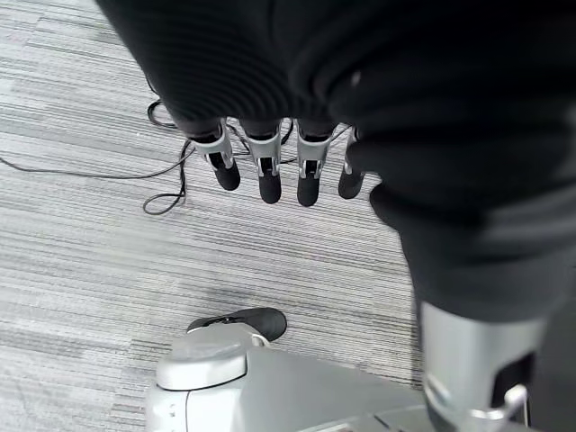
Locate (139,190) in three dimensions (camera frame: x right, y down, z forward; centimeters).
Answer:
(-32.3, -8.8, 58.4)

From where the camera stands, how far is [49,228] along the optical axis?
0.541 meters

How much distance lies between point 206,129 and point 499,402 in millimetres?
131

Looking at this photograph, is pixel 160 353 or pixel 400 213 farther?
pixel 160 353

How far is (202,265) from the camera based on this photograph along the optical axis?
0.558 meters

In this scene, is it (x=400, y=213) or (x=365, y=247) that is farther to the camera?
(x=365, y=247)

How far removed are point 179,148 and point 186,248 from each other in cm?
23.2

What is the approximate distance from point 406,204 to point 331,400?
133mm

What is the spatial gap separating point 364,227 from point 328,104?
22.09 inches

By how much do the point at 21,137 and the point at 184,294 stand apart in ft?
1.599

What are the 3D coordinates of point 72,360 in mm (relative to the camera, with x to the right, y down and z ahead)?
(-388, 223, 488)

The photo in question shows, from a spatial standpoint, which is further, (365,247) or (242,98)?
(365,247)

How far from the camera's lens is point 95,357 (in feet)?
1.621

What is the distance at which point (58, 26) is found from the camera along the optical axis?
0.673 m

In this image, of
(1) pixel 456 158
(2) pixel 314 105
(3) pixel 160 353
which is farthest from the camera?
(3) pixel 160 353

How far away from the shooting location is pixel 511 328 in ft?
0.213

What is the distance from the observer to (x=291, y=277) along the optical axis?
0.569m

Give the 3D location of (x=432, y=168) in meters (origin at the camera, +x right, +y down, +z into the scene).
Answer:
(0.027, -0.013, 0.055)

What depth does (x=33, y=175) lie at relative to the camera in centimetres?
56.5

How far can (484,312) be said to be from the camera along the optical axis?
0.207 feet

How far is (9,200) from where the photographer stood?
0.546 metres

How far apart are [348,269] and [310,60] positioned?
549mm

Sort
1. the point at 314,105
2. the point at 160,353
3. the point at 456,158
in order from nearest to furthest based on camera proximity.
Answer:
the point at 456,158 < the point at 314,105 < the point at 160,353
